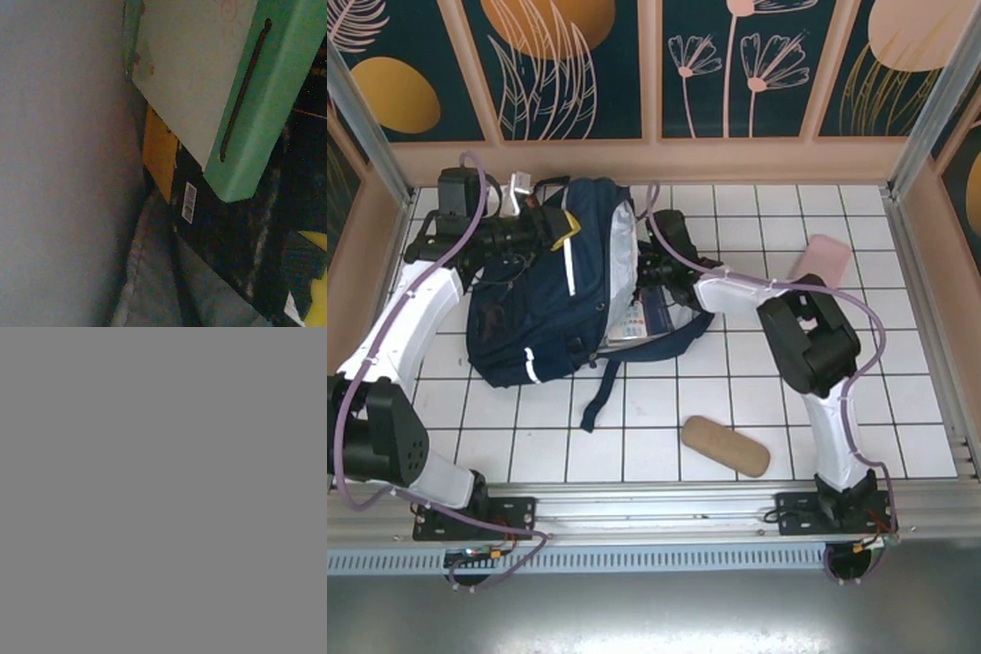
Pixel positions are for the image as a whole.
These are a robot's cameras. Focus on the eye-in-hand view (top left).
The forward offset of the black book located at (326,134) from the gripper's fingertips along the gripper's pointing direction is 0.042 meters.
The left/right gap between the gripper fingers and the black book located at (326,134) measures 0.077 meters to the right.
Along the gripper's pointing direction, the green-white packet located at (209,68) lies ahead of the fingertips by 0.073 meters.
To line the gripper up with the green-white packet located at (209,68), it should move 0.038 meters to the right and 0.032 meters up.
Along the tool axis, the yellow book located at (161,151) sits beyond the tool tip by 0.138 meters.
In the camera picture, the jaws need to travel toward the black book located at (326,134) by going up.
